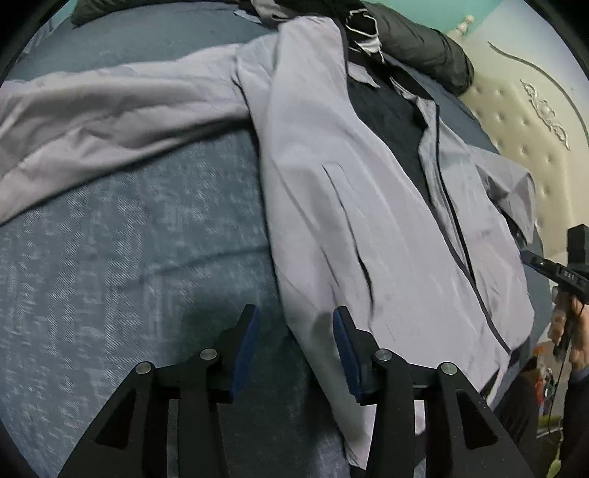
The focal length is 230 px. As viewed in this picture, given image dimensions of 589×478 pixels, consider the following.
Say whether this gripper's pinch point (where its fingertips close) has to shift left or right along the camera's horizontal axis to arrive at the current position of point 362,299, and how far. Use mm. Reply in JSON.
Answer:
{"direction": "right", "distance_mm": 40}

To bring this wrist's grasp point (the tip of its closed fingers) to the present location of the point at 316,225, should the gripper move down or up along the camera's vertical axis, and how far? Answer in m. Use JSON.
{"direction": "up", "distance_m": 0.051}

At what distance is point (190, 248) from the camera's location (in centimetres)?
13.1

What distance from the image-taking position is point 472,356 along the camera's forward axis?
15.1cm

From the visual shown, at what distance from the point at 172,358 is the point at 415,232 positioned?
0.191 meters

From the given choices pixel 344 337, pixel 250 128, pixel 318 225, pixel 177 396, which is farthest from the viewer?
pixel 250 128

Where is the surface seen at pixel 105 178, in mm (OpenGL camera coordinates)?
(-138, 54, -116)

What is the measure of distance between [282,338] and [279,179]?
0.324ft

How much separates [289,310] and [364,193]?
3.69 inches

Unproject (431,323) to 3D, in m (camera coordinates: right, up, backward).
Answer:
(0.104, -0.054, -0.146)

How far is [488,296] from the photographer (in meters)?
0.203

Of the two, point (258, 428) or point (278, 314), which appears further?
point (278, 314)

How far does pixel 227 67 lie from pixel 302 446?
0.298 metres

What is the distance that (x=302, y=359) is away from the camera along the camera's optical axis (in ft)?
0.419

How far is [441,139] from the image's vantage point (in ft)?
1.127

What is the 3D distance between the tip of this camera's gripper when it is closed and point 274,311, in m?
0.013

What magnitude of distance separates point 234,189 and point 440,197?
252 millimetres

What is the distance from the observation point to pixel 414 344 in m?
0.135

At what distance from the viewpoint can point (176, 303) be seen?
0.116 meters

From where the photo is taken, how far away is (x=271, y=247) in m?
0.149

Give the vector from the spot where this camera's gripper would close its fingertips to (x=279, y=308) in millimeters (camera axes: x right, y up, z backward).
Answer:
(-9, 0, -6)

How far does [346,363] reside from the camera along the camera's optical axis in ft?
0.276

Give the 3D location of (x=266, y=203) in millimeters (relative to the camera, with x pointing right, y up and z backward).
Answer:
(-19, 32, -144)

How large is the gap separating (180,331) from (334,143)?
0.540 feet

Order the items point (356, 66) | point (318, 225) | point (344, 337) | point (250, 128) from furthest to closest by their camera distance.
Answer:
1. point (356, 66)
2. point (250, 128)
3. point (318, 225)
4. point (344, 337)

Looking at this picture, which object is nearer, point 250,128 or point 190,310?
point 190,310

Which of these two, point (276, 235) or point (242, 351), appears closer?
point (242, 351)
